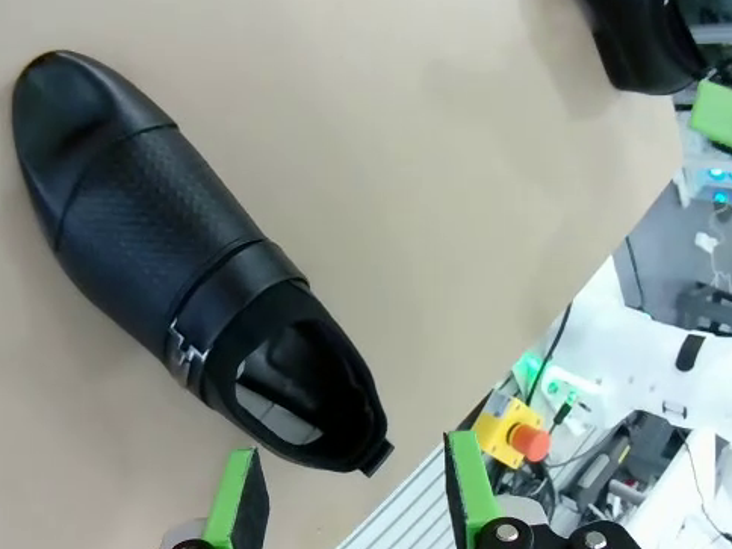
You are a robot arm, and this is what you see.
Measured from the camera, pixel (567, 276) is 50.2 centimetres away.
Measured from the camera, pixel (517, 431) is 60.9 centimetres away.
Measured from the camera, pixel (398, 504) is 61.9 centimetres away.
